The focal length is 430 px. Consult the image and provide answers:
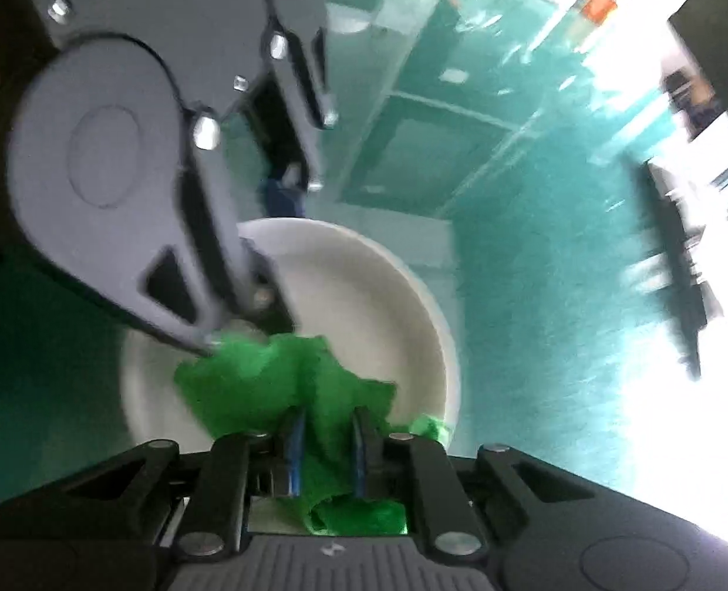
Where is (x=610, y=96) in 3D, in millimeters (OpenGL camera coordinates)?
(298, 237, -419)

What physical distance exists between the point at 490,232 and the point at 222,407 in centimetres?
21.7

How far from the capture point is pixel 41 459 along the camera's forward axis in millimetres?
157

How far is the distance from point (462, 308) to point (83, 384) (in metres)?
0.212

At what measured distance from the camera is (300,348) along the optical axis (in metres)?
0.132

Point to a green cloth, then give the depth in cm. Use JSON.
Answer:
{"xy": [274, 385], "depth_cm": 12.5}

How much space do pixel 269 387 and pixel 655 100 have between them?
2.133 feet

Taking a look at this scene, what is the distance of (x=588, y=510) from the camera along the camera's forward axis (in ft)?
0.196

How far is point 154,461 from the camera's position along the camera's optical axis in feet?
0.248

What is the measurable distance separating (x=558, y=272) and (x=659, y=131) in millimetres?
348

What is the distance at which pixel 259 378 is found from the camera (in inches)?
4.89

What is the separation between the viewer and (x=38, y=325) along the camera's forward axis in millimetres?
176

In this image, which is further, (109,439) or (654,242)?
(654,242)

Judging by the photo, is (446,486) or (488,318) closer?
(446,486)

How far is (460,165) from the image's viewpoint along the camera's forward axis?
11.49 inches

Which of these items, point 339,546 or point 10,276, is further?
point 10,276

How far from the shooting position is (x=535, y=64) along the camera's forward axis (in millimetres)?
380

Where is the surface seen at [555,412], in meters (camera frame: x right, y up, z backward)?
(0.125, -0.073, -0.255)
